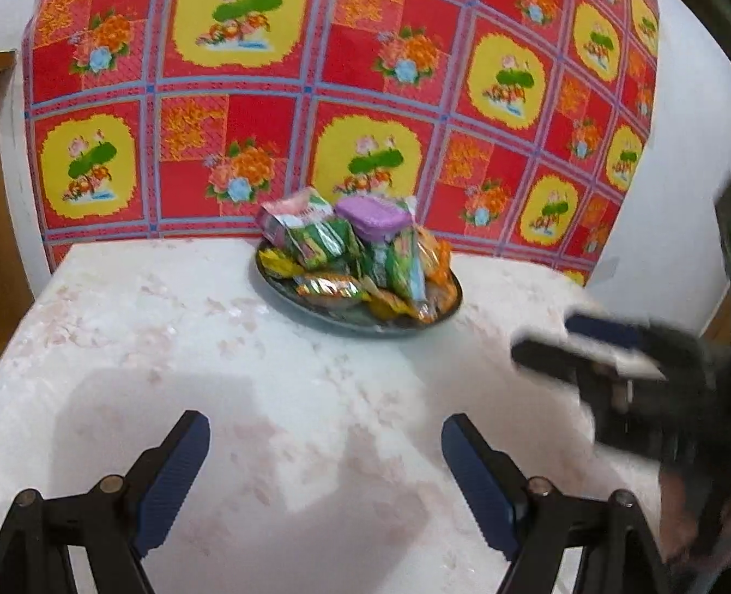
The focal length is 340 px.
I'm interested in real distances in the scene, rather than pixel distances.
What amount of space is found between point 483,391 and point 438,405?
4.2 centimetres

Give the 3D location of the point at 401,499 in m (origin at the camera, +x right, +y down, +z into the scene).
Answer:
(0.020, 0.096, 0.137)

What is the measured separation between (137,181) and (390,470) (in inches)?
12.94

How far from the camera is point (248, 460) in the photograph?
0.14m

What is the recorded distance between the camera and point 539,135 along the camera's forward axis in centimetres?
35.4

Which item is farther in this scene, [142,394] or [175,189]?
[175,189]

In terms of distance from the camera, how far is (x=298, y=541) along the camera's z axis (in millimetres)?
109

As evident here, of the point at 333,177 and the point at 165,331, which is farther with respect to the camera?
the point at 333,177

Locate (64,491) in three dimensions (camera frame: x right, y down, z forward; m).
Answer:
(-0.134, 0.086, 0.084)

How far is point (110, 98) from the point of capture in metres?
0.20

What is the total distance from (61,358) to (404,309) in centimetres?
23.4

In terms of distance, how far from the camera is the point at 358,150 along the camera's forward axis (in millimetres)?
316

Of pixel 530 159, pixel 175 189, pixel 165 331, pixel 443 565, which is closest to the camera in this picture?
pixel 443 565

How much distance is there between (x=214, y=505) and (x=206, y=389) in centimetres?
6.8

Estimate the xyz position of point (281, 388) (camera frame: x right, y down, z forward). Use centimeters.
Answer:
(-4.6, 5.1, 17.6)

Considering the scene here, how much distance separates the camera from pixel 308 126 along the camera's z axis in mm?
286

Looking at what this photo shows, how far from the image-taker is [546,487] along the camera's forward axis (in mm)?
67

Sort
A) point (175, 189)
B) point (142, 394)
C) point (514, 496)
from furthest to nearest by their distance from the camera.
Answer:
1. point (175, 189)
2. point (142, 394)
3. point (514, 496)

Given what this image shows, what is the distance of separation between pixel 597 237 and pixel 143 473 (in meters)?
0.68

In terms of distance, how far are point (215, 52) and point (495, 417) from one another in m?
0.36

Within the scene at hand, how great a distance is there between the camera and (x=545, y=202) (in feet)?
1.39

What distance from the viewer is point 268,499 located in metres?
0.12
